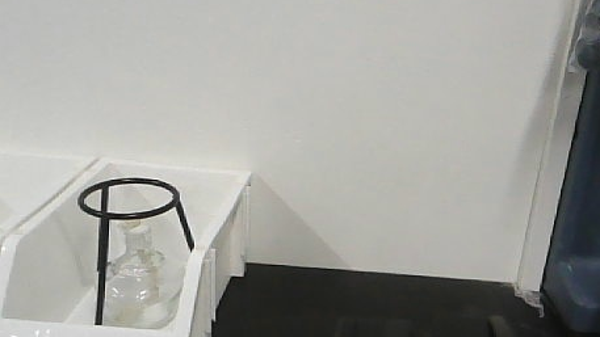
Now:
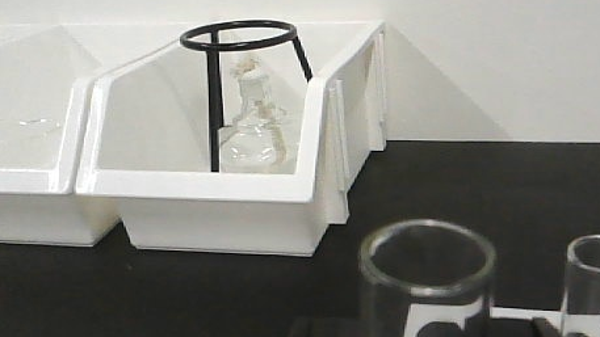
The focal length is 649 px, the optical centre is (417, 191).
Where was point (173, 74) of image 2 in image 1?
[65, 218]
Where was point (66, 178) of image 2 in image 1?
out of view
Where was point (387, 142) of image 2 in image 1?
[246, 266]
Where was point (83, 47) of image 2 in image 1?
out of view
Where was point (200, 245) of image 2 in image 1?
out of view
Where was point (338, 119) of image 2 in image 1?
[209, 280]
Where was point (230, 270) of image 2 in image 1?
out of view
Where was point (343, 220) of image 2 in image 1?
out of view
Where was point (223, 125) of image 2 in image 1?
[109, 271]
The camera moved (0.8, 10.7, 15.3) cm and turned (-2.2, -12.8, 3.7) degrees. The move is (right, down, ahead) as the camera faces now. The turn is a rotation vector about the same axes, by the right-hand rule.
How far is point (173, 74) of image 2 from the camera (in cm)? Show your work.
Match in image 1: (65, 218)
Lens distortion: small
Without the rotation = (65, 218) rotated by (2.2, 12.8, -3.7) degrees = (237, 208)
Shift in y = 208 - 74 = 134 px
Pixels from centre = 208 - 191 = 17 px
Depth = (focal length · move down - pixels from centre · move ahead) / shift = (649 · 10.7 - 17 · 15.3) / 134 = (6944.3 - 260.1) / 134 = 6684.2 / 134 = 49.9 cm
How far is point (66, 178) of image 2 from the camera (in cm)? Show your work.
Match in image 1: out of view, so can't triangulate
Depth by eye ≈ 40.8 cm
